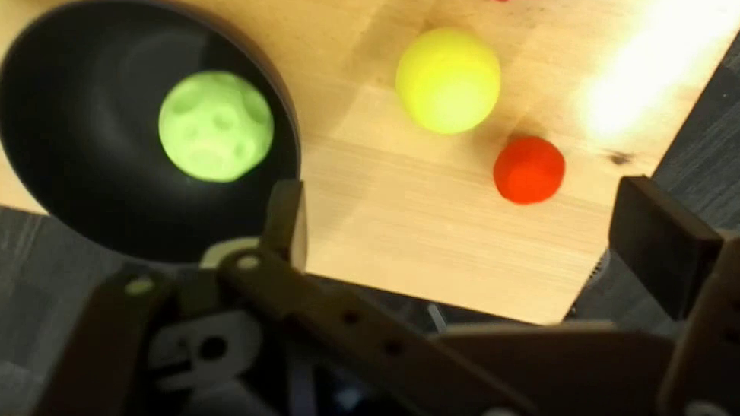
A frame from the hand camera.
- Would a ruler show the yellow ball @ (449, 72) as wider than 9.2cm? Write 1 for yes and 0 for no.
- 0
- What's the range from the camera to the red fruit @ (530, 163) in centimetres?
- About 34.1cm.
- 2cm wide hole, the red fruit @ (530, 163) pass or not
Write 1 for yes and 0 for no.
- 0
